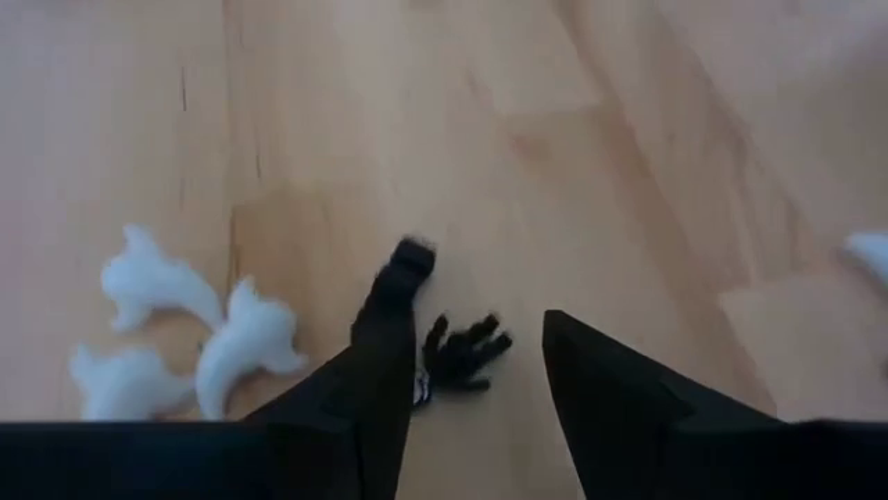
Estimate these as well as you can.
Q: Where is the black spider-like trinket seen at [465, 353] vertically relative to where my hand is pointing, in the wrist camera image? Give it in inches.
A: down 0.5
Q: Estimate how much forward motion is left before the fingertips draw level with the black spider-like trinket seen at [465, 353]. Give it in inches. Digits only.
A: 0.4
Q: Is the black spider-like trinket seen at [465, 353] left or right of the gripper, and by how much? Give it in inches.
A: left 0.2
